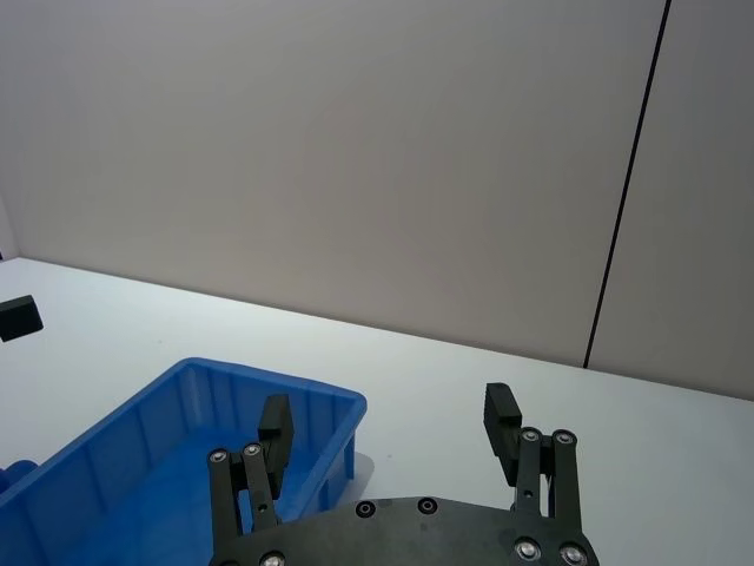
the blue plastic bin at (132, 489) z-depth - 36.3 centimetres
